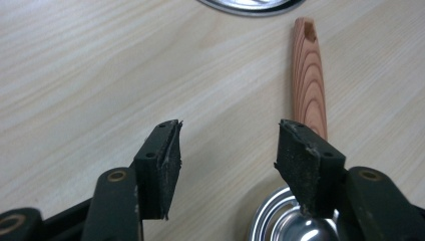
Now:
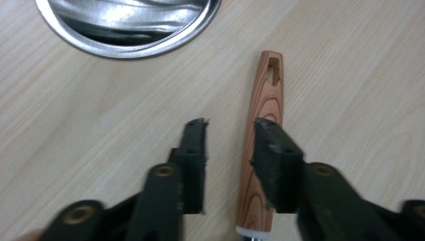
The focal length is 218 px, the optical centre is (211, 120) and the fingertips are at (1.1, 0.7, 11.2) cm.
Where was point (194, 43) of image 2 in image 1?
[287, 16]
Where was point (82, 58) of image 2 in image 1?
[192, 3]
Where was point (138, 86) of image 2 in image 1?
[236, 36]
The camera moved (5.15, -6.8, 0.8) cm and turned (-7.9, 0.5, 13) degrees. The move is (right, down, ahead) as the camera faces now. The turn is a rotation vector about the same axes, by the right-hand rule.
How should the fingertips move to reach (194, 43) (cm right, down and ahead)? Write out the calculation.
In image 1: (287, 16)
Lens distortion: small
With the camera's turn undone = (287, 16) rotated by (7.9, -0.5, -13) degrees = (260, -39)
Parallax in y = -39 − 43 = -82 px
Pixels from centre = -39 − 120 = -159 px
Depth = (focal length × move down − pixels from centre × move ahead) ÷ parallax = (218 × (-6.8) − (-159) × 0.8) ÷ (-82) = (-1482.4 − (-127.2)) ÷ (-82) = -1355.2 ÷ (-82) = 16.5 cm
Right of the camera = (x − centre x) × depth ÷ focal length = (194 − 211) × 16.5 ÷ 218 = -1.3 cm
Down from the camera = (y − centre y) × depth ÷ focal length = (43 − 120) × 16.5 ÷ 218 = -5.8 cm
Offset = (right, down, depth) − fingertips = (-1.3, -5.8, 16.5) − (1.1, 0.7, 11.2) = (-2.4, -6.5, 5.3) cm
Between the fingers? no
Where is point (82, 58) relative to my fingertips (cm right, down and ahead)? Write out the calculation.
In image 1: (192, 3)
Lens distortion: small
With the camera's turn undone = (192, 3) rotated by (7.9, -0.5, -13) degrees = (157, -31)
Parallax in y = -31 − 58 = -89 px
Pixels from centre = -31 − 120 = -151 px
Depth = (focal length × move down − pixels from centre × move ahead) ÷ parallax = (218 × (-6.8) − (-151) × 0.8) ÷ (-89) = (-1482.4 − (-120.8)) ÷ (-89) = -1361.6 ÷ (-89) = 15.3 cm
Right of the camera = (x − centre x) × depth ÷ focal length = (82 − 211) × 15.3 ÷ 218 = -9.1 cm
Down from the camera = (y − centre y) × depth ÷ focal length = (58 − 120) × 15.3 ÷ 218 = -4.4 cm
Offset = (right, down, depth) − fingertips = (-9.1, -4.4, 15.3) − (1.1, 0.7, 11.2) = (-10.2, -5.1, 4.1) cm
Between the fingers? no
